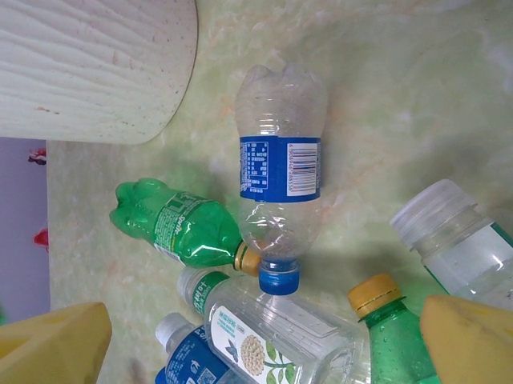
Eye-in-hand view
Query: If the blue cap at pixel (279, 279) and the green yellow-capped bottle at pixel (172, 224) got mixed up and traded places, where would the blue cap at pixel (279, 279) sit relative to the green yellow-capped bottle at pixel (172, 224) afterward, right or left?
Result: left
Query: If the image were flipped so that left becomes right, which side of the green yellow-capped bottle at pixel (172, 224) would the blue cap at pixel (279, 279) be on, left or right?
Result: left
